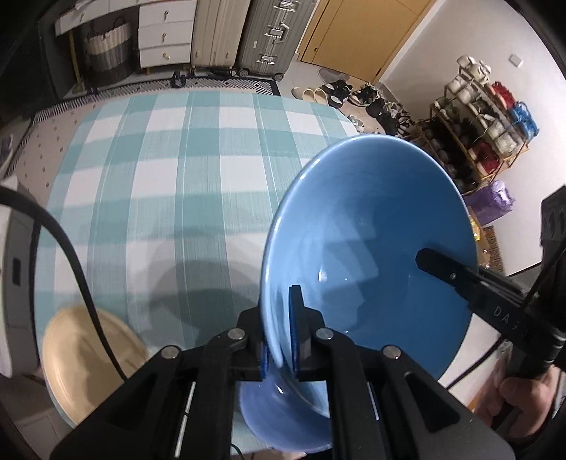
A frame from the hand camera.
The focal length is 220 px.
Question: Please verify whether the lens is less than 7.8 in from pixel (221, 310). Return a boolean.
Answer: False

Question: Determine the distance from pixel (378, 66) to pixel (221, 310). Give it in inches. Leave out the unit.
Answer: 95.7

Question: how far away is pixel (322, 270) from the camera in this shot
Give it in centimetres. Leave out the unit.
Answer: 16.5

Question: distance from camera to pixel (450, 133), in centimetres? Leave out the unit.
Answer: 108.7

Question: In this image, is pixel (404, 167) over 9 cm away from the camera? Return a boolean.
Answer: True

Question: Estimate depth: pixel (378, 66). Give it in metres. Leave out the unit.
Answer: 1.524

